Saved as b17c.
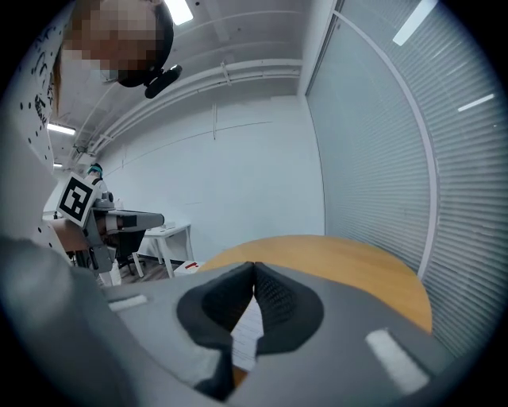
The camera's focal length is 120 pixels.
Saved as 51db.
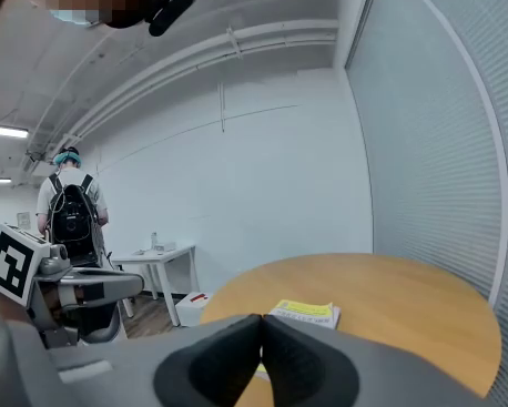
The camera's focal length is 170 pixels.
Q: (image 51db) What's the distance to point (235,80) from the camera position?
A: Close to 1.98 m.
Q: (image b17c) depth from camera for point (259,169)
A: Depth: 1.66 m.
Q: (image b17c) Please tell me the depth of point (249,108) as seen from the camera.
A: Depth: 1.65 m.
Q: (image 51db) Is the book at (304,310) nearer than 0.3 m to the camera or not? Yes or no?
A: No
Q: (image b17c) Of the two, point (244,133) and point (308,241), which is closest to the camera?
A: Point (308,241) is in front.
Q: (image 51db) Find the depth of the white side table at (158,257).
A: Close to 1.43 m.
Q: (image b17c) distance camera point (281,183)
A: Around 1.64 m.
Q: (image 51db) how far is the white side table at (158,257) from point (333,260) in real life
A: It's about 1.52 m.
